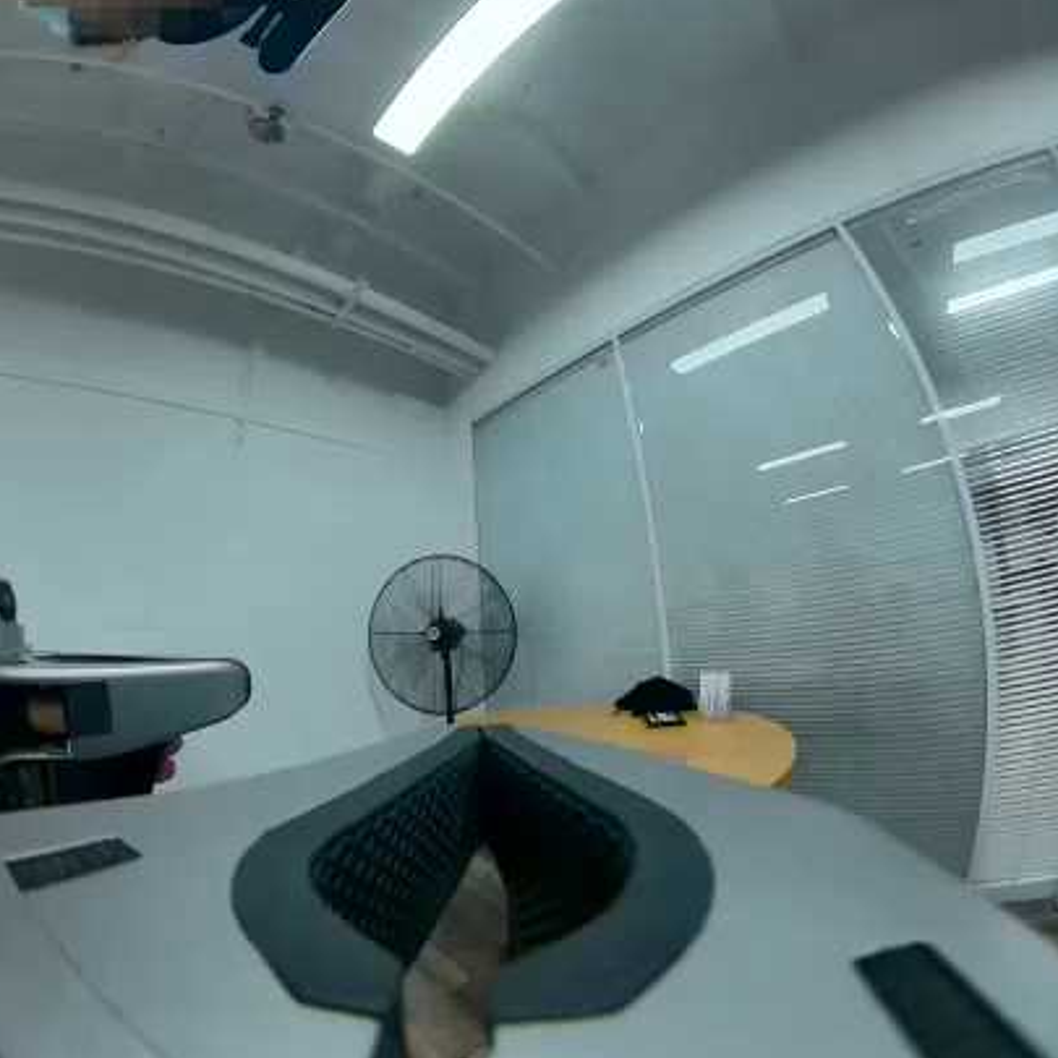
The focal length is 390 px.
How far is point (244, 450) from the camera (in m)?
1.619
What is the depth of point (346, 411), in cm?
201.3
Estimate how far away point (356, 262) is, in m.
2.142
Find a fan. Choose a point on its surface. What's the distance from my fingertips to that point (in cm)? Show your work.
Where the fingertips would meet: pixel (470, 714), depth ~ 10.7 cm
Fan: pixel (442, 623), depth ~ 178.8 cm
Forward = object depth - fingertip depth = 178.8 - 10.7 = 168.1 cm
Right of the fingertips ~ -23.2 cm
Down from the fingertips ~ 38.2 cm
Distance = sqrt(forward**2 + right**2 + down**2) = sqrt(168.1**2 + (-23.2)**2 + 38.2**2) = 173.9 cm
